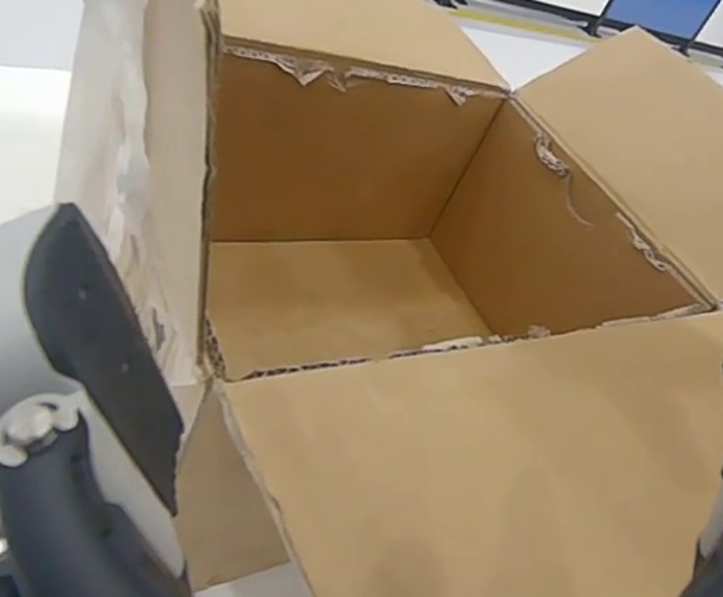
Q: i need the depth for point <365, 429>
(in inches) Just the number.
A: 8.3
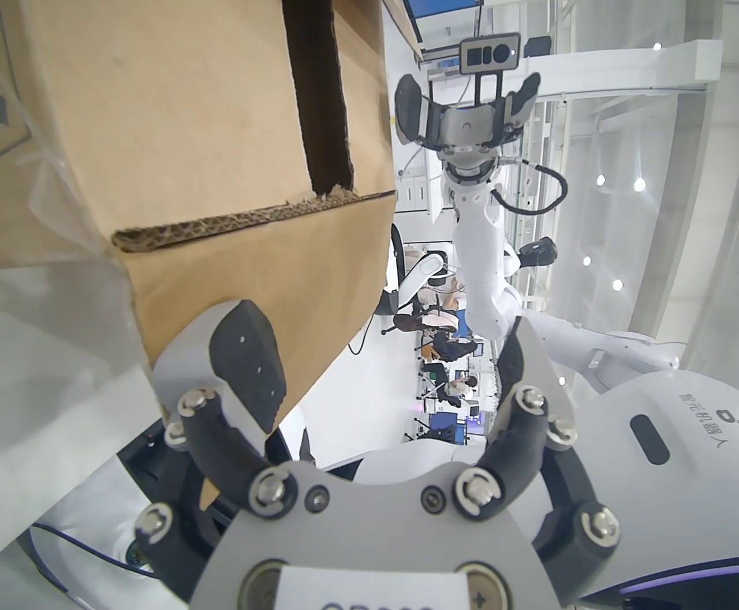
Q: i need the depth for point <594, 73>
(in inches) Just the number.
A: 147.0
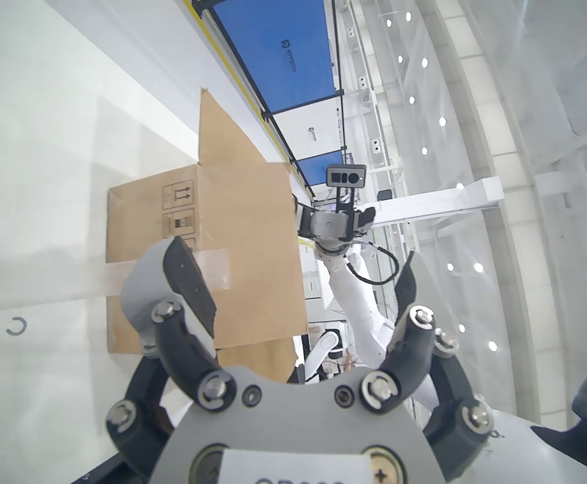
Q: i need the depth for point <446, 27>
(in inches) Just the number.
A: 145.1
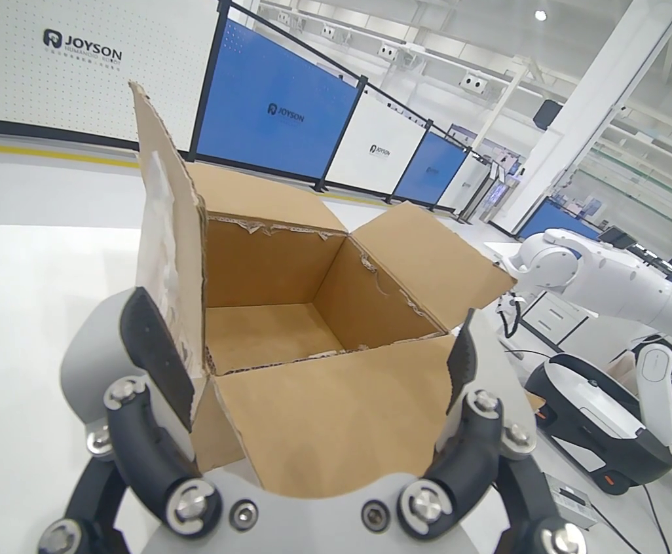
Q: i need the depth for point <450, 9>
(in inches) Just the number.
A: 213.6
